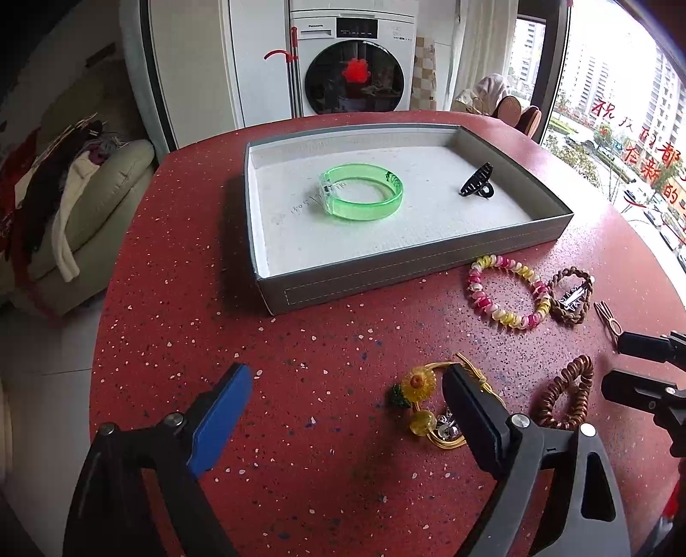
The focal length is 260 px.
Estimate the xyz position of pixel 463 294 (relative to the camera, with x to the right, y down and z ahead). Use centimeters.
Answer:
(8.1, 0.1, 17.0)

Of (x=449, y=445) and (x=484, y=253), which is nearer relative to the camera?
(x=449, y=445)

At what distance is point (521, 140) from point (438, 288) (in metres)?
0.50

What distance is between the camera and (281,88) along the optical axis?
0.95 meters

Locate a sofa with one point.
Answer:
(86,205)

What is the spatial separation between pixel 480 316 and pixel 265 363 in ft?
0.45

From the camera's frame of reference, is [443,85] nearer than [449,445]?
No

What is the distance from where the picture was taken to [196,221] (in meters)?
0.22

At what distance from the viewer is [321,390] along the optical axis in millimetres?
134

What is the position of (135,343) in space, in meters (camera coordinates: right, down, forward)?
(-0.154, 0.037, 0.147)

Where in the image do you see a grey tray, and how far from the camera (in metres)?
(386, 274), 0.159 metres

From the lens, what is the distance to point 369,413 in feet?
0.41

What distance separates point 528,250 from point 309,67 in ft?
4.04

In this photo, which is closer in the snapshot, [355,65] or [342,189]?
[342,189]

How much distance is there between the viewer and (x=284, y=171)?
262mm

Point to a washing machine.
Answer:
(355, 64)

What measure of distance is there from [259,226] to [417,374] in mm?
155

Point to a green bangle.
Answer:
(362, 199)

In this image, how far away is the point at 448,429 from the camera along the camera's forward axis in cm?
11.3

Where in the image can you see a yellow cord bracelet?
[422, 398]

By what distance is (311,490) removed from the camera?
0.334 feet

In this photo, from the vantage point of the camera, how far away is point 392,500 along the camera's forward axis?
0.321ft
